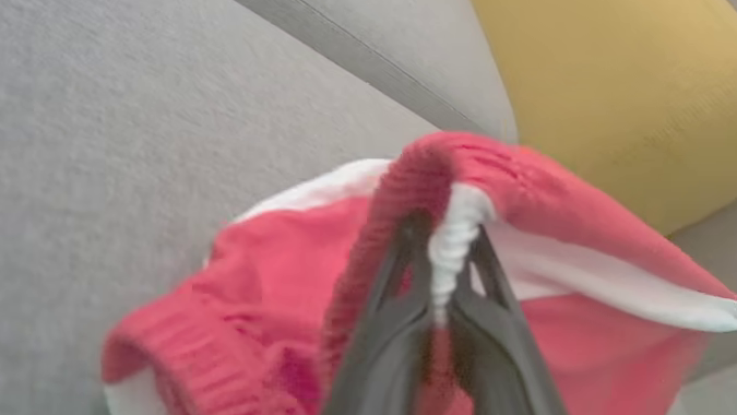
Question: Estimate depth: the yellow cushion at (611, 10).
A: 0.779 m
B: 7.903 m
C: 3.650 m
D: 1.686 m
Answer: A

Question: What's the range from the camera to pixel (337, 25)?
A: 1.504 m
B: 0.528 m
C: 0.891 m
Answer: B

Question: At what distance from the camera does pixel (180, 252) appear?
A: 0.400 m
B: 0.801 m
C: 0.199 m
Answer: C

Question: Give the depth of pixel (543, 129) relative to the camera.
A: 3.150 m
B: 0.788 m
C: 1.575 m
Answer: B

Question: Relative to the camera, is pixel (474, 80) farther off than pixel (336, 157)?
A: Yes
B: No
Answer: A

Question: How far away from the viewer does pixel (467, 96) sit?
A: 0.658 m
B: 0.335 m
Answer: A

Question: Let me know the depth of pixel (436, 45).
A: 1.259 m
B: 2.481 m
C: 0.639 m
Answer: C

